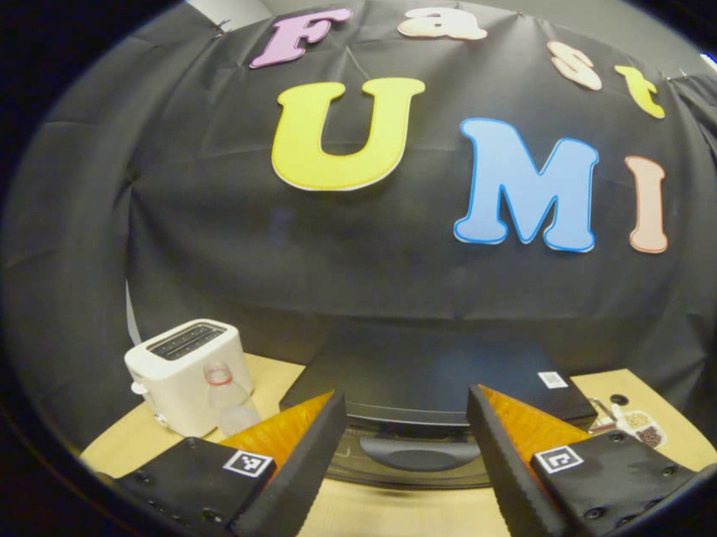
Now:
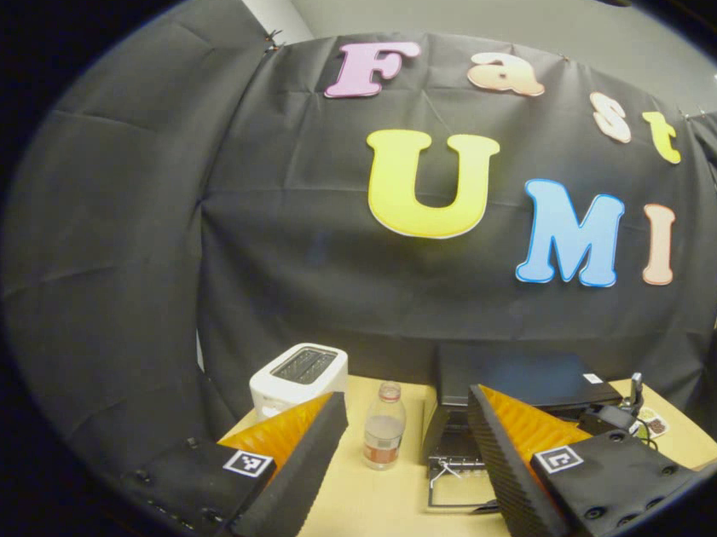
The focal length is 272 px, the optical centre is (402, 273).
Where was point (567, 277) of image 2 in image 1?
[526, 237]
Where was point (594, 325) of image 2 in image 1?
[568, 301]
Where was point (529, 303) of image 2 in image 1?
[477, 272]
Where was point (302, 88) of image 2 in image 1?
[231, 64]
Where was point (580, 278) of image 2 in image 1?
[544, 239]
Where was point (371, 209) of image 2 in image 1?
[273, 165]
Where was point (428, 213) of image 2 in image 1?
[334, 162]
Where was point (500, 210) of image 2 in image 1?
[429, 156]
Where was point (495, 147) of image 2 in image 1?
[420, 87]
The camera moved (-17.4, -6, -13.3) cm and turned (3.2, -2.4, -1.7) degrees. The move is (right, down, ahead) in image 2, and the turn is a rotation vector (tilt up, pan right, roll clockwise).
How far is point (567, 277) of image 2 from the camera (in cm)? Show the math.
Same point in image 1: (526, 237)
Lens distortion: too large to triangulate
Depth ≈ 67.7 cm
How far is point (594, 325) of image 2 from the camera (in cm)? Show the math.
Same point in image 1: (568, 301)
Lens distortion: too large to triangulate
Depth ≈ 67.6 cm
